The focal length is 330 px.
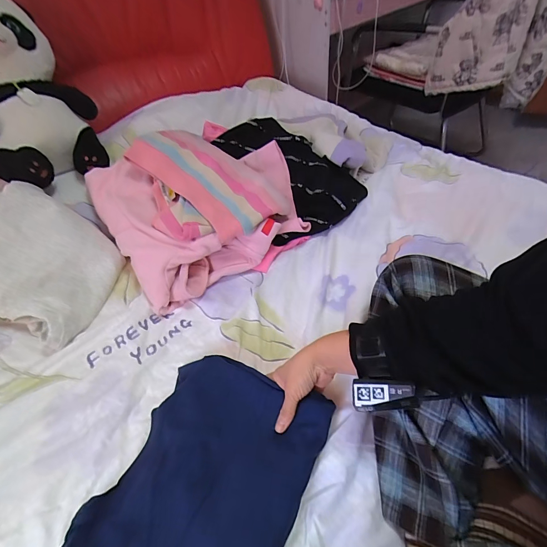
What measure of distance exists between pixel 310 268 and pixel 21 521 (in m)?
0.562

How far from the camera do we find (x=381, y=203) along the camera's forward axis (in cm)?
75.5

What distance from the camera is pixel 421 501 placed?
0.376 m

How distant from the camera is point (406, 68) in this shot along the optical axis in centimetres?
130.2

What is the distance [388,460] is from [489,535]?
0.371 feet

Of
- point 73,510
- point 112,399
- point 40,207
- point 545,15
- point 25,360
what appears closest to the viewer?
point 73,510

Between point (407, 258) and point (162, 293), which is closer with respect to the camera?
point (407, 258)

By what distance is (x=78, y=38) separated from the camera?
0.877 metres

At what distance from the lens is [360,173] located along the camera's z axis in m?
0.870

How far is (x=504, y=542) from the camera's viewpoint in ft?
1.096

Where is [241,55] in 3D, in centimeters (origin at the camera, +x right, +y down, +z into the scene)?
(-12.3, -83.5, 126.4)

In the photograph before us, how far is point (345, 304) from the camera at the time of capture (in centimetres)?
59.8

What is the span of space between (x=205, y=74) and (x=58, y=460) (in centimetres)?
115.8

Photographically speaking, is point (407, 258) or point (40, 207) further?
point (40, 207)

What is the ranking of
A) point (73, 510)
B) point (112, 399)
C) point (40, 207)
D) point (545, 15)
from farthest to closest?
point (545, 15) → point (40, 207) → point (112, 399) → point (73, 510)

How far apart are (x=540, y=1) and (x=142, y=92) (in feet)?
4.319

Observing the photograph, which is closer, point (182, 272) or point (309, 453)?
point (309, 453)

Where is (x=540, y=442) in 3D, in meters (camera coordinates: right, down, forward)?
(0.272, 0.173, 0.336)

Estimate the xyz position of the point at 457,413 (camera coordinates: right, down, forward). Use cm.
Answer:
(20.7, 15.8, 37.1)

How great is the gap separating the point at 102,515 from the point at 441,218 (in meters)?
0.768

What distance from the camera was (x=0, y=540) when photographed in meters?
0.402

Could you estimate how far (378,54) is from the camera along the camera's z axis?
1.472 meters

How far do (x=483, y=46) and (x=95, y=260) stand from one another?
1.291m
